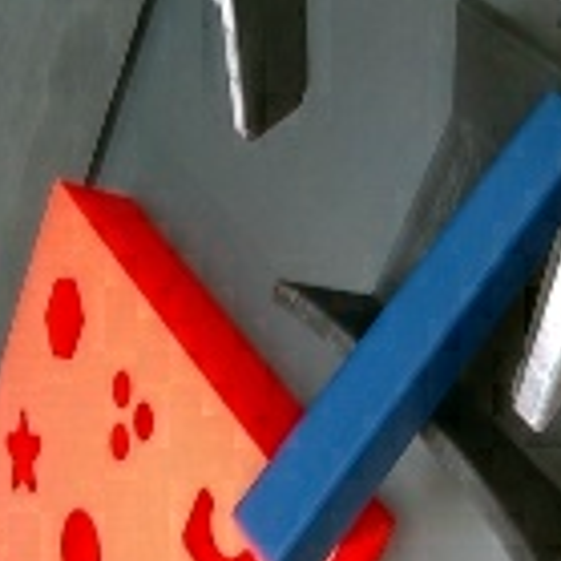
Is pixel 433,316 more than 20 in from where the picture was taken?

No.

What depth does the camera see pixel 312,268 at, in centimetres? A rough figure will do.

32 cm.

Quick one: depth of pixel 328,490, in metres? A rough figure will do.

0.18 m.

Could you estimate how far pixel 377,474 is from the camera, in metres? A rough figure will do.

0.19 m.

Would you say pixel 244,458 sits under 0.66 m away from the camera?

Yes.

